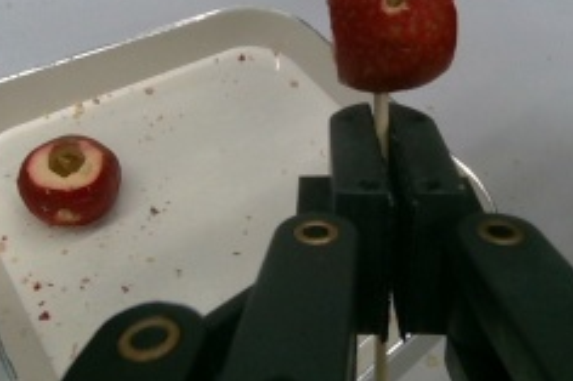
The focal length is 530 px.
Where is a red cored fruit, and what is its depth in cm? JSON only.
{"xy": [71, 173], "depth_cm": 16.2}
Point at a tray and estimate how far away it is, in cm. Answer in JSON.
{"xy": [210, 98], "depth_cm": 21.6}
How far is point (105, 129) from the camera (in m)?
0.195
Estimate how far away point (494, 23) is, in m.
0.302
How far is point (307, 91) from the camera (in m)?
0.229
